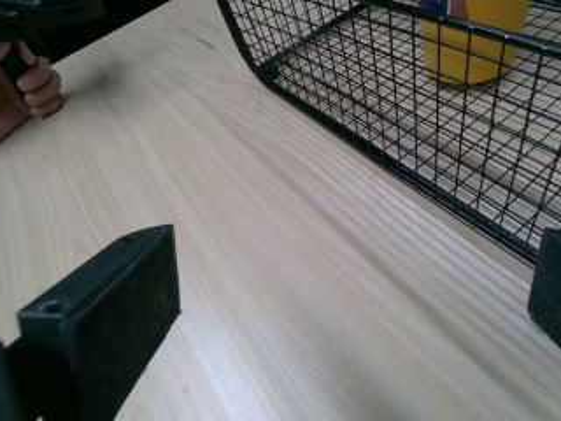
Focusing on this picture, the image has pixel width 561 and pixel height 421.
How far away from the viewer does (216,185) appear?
0.27 m

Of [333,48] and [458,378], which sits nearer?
[458,378]

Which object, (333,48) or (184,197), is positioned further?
(333,48)

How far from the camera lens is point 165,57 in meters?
0.43

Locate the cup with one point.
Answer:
(474,41)

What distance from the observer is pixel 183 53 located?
0.43 m

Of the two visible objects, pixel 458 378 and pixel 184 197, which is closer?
pixel 458 378

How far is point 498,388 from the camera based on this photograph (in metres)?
0.14

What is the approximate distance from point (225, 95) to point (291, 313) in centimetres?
22.2

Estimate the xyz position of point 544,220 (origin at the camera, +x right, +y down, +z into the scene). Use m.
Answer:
(0.132, 0.005, 0.179)

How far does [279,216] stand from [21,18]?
10.62 inches

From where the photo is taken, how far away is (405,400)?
0.505 ft

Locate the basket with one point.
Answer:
[433, 123]

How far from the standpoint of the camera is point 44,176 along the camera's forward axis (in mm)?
352

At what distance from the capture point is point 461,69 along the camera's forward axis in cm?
23.6

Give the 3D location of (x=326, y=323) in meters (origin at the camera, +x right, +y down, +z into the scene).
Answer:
(0.023, 0.055, 0.185)

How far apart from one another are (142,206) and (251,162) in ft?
0.28

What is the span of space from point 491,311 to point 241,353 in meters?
0.12

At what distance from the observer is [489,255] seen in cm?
17.9
